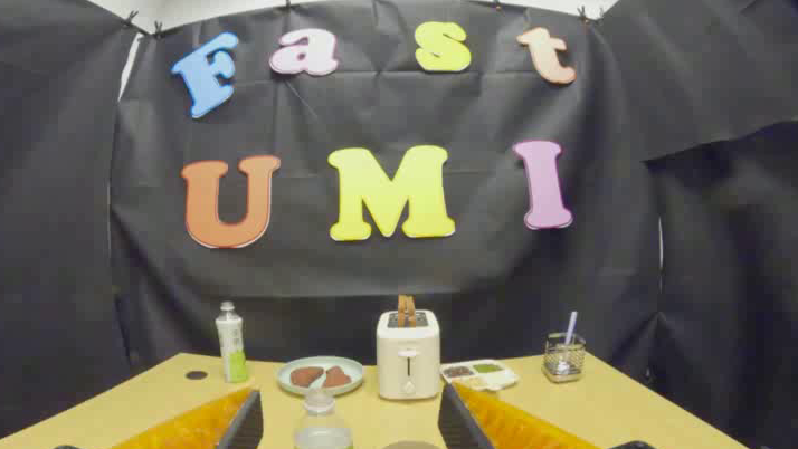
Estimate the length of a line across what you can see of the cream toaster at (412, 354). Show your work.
Physical span ≈ 11.6 cm
Opposite edges: (377, 356), (440, 353)
Span in pixels = √((440 - 377)² + (356 - 353)²) = 63 px
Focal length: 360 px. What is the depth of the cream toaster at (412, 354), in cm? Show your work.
Distance = focal length × physical span / span in pixels = 360 × 11.6 / 63 = 66.3 cm
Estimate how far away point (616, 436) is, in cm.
35.5
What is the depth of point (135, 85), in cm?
100.9
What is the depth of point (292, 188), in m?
1.017
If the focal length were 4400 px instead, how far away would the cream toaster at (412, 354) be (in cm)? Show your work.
Distance = focal length × physical span / span in pixels = 4400 × 11.6 / 63 = 810.2 cm
